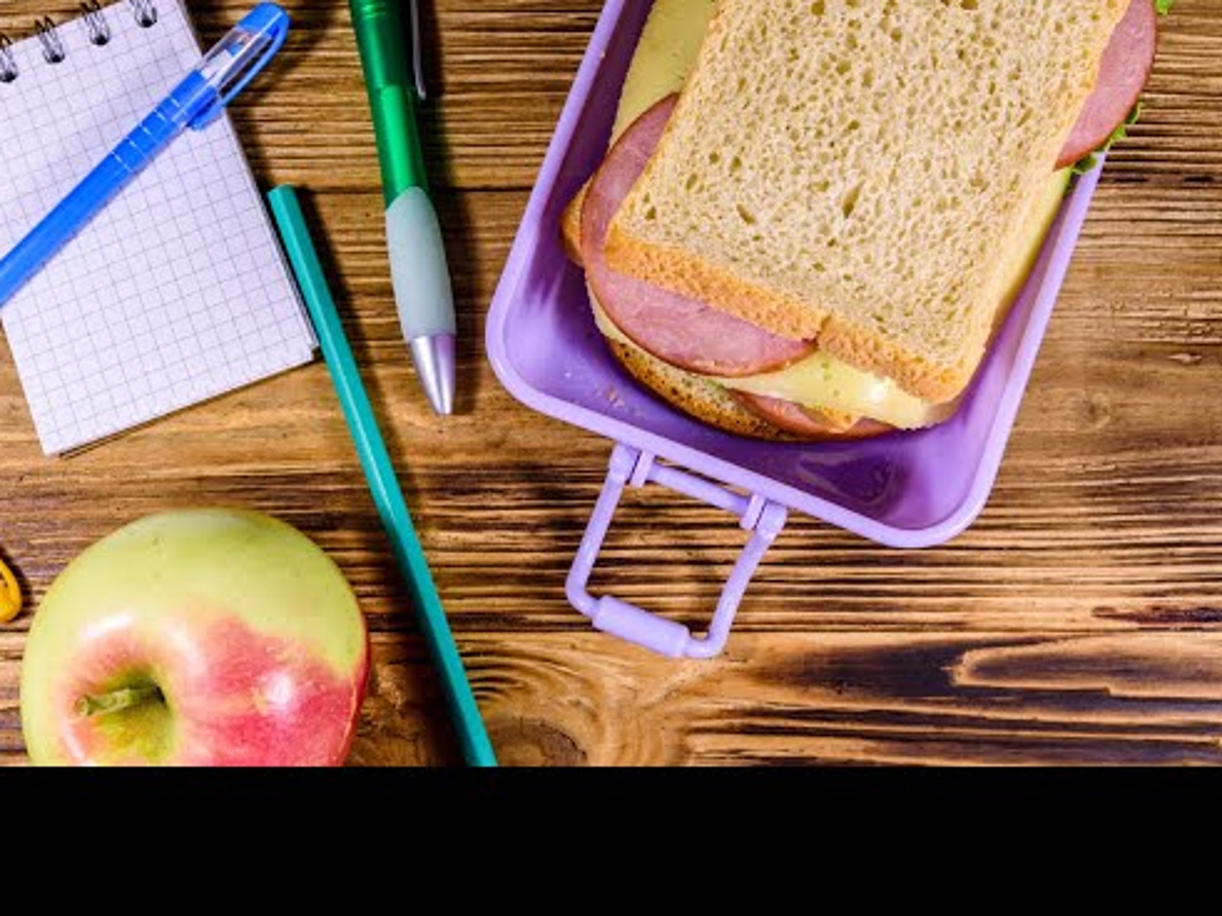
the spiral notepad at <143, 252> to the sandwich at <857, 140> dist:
7.6 in
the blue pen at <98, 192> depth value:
22.0 in
